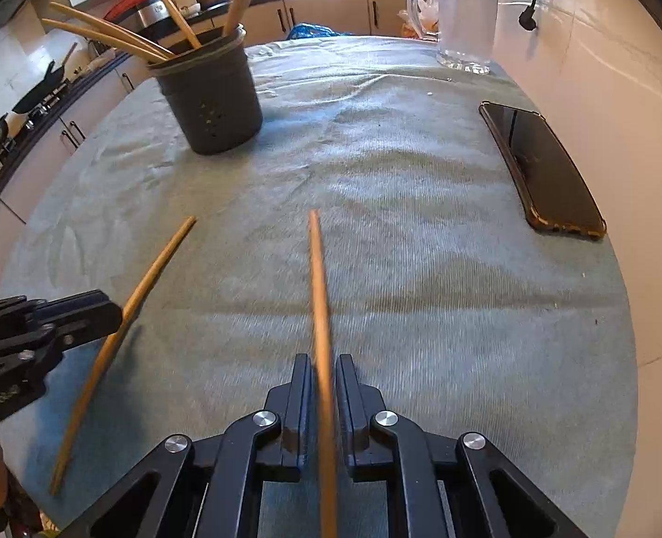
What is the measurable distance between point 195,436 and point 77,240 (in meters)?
0.23

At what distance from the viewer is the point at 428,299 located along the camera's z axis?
142 mm

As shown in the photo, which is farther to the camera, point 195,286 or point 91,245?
point 91,245

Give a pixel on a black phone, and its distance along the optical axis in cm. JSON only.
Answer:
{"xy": [544, 172], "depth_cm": 17.4}

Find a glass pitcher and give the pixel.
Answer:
(465, 18)

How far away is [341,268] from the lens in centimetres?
15.6

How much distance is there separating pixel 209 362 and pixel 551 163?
11.55 inches

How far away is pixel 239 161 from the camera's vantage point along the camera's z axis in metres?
0.21

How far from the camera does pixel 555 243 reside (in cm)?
15.1

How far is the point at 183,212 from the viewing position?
0.19 m

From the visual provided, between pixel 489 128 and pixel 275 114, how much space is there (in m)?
0.20

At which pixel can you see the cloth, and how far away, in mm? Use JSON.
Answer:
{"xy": [418, 246], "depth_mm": 158}

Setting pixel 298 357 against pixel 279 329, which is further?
pixel 279 329

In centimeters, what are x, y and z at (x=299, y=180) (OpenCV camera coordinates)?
(-2.2, -6.2, 19.4)

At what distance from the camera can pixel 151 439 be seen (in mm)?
113

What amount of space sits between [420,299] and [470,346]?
0.119 feet

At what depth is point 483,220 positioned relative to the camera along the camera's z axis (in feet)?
0.54

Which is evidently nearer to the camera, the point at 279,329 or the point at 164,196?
the point at 279,329

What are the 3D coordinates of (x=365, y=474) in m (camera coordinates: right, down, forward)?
(0.010, 0.054, 0.061)

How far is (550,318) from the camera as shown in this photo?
0.417ft
